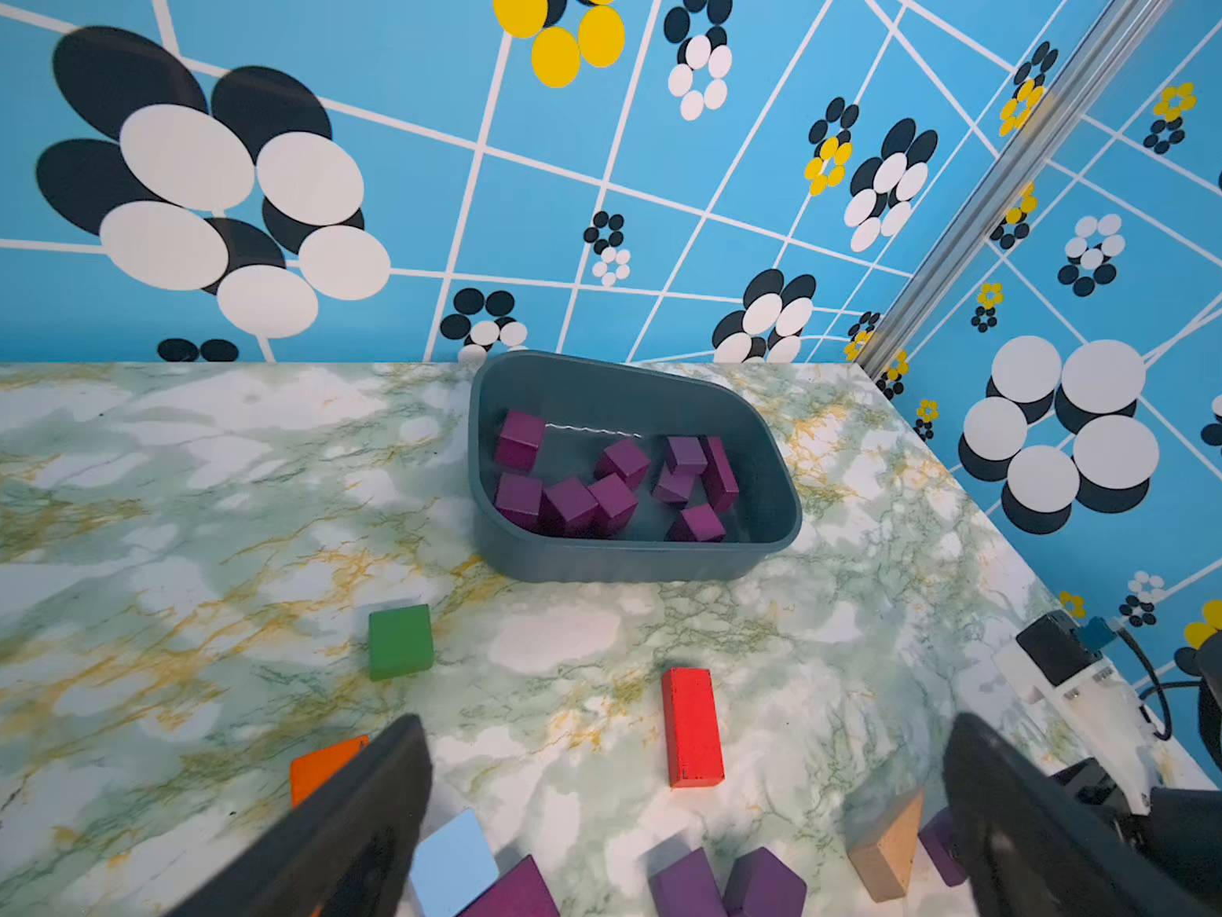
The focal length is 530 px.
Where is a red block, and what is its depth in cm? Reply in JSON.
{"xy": [695, 757], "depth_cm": 30.9}
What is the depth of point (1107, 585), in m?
0.622
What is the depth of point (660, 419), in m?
0.476
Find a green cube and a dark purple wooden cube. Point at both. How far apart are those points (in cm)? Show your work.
Green cube: at (402, 653), depth ≈ 28.2 cm
Dark purple wooden cube: at (763, 895), depth ≈ 26.3 cm
Offset in the image plane ≈ 21.8 cm
Depth offset = 28.2 - 26.3 = 1.9 cm
Distance = sqrt(offset in the image plane^2 + depth offset^2) = sqrt(21.8^2 + 1.9^2) = 21.9 cm
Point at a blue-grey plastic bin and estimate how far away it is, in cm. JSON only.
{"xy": [596, 397], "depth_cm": 44.2}
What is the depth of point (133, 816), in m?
0.216
